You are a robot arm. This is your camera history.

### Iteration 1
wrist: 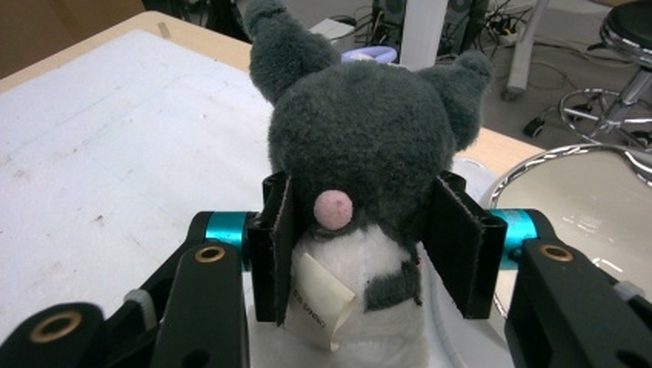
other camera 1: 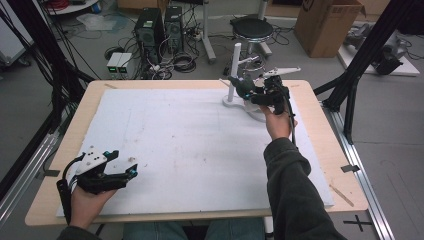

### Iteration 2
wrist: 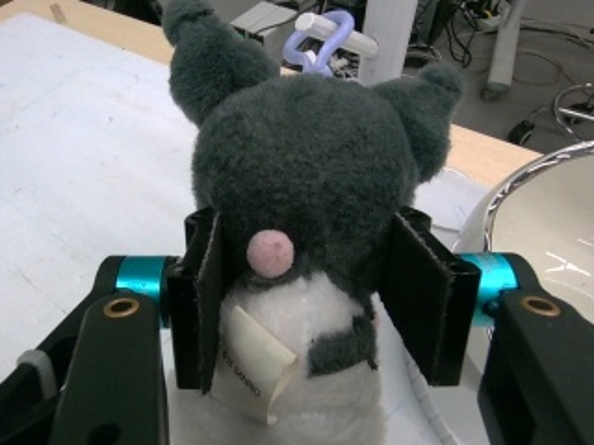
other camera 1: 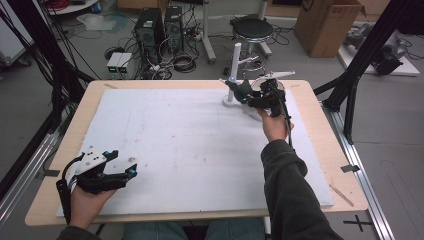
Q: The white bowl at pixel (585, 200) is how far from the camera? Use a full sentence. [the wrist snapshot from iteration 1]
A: Looking through the camera, the white bowl at pixel (585, 200) is about 21.3 centimetres away.
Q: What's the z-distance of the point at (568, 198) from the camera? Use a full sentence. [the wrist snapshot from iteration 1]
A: The z-distance from the camera to the point at (568, 198) is 21.7 centimetres.
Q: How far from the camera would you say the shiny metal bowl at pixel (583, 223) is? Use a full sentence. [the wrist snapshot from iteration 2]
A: The camera depth at the shiny metal bowl at pixel (583, 223) is 21.6 centimetres.
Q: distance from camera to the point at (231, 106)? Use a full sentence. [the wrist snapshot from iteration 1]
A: The point at (231, 106) appears at a camera distance of 39.9 centimetres.
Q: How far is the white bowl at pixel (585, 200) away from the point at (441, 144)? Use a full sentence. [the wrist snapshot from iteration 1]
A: The real-world distance between the white bowl at pixel (585, 200) and the point at (441, 144) is approximately 18.4 centimetres.
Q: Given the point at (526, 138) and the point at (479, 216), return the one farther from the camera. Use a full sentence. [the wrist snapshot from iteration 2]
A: Between the point at (526, 138) and the point at (479, 216), the one lying at greater depth is the point at (526, 138).
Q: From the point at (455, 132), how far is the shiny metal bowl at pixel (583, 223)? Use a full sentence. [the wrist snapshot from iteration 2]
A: In the real scene, the point at (455, 132) and the shiny metal bowl at pixel (583, 223) are separated by 17.8 centimetres, point to point.
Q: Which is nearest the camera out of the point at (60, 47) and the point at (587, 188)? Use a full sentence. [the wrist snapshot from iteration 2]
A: For the point at (60, 47) versus the point at (587, 188), closer to the camera is the point at (587, 188).
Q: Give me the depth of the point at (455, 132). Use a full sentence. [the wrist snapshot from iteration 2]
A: Seen from the camera, the point at (455, 132) lies at a depth of 37.5 centimetres.
